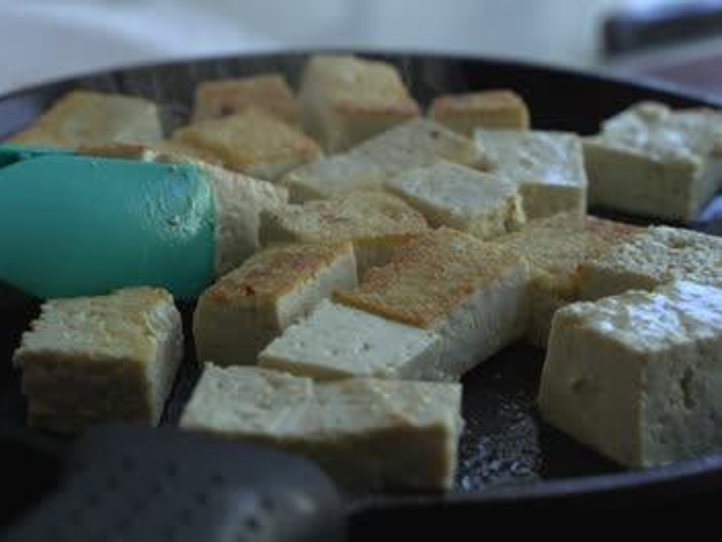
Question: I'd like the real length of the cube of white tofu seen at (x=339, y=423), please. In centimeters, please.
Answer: ~3.9 centimetres

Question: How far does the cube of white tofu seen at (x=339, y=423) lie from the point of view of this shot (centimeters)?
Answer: ~24.9 centimetres

